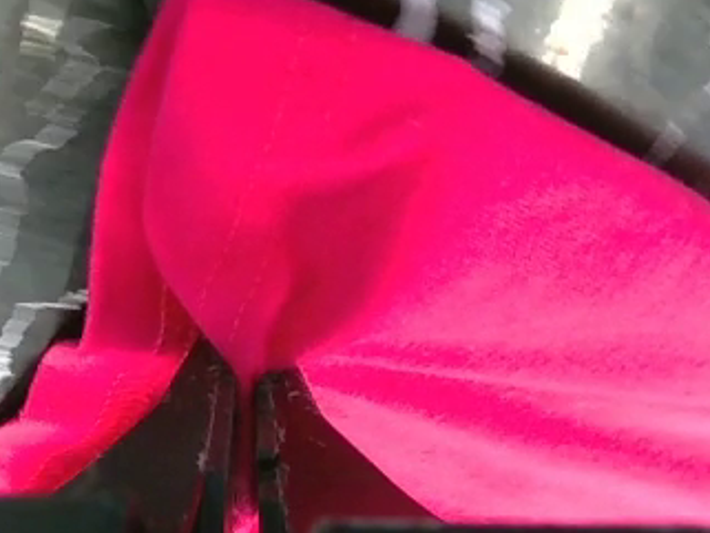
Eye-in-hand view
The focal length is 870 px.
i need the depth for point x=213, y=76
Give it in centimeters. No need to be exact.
11 centimeters

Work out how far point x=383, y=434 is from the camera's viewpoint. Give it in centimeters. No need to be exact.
16 centimeters

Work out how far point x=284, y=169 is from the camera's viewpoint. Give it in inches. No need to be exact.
5 inches

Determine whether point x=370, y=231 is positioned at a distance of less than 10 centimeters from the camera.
no

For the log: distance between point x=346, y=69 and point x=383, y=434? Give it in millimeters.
71 millimeters

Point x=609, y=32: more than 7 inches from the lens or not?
no

